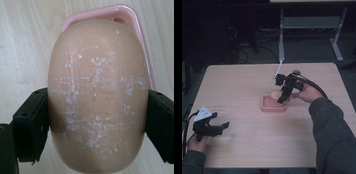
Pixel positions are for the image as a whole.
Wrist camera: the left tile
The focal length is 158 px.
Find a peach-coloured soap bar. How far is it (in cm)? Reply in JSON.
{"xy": [98, 96], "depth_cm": 7.4}
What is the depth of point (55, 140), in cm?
8.6
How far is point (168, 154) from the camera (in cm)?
7.0
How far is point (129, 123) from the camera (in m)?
0.077
